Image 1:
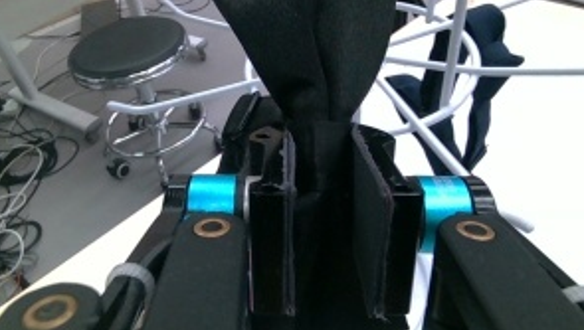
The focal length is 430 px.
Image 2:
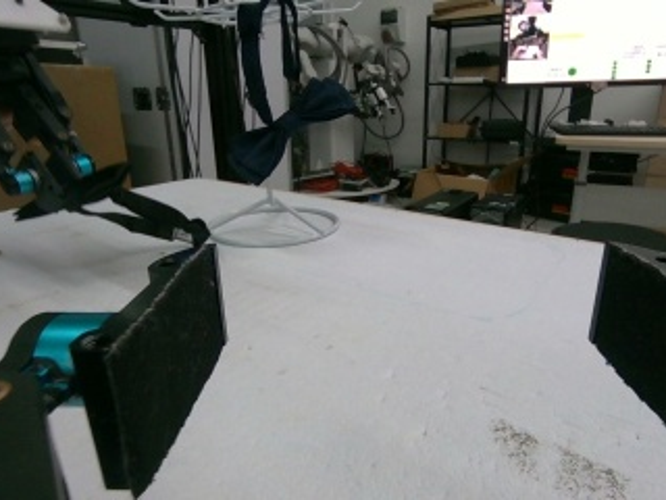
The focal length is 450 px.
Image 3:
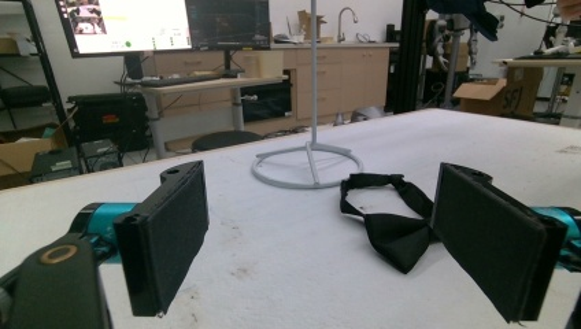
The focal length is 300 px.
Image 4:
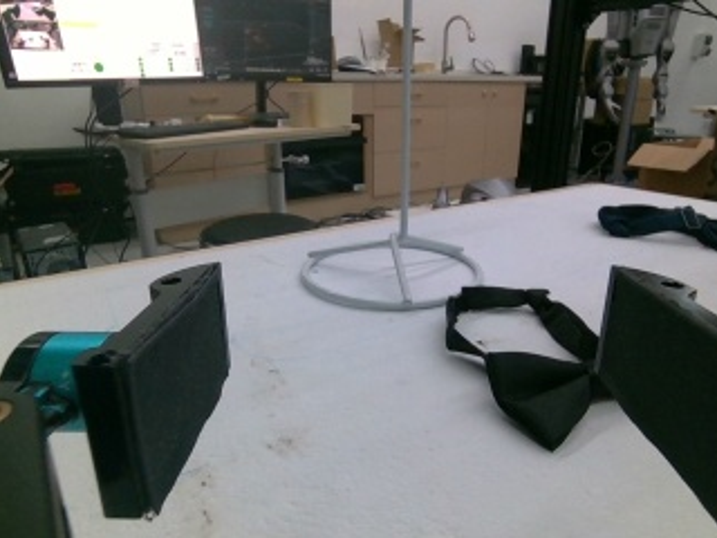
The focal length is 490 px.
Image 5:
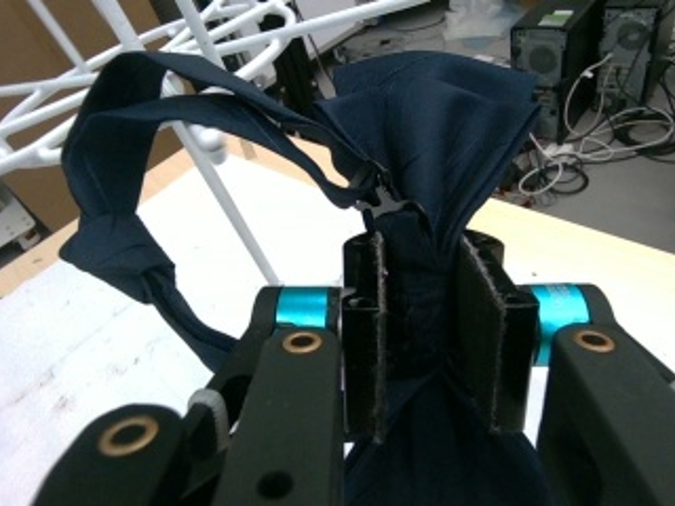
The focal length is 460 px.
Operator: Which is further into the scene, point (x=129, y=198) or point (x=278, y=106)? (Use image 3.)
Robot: point (x=278, y=106)
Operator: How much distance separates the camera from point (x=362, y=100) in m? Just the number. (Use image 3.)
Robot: 3.44
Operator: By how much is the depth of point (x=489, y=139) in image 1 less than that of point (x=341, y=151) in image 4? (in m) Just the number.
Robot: 2.58
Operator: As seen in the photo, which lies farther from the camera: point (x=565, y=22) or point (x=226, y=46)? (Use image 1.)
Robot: point (x=226, y=46)
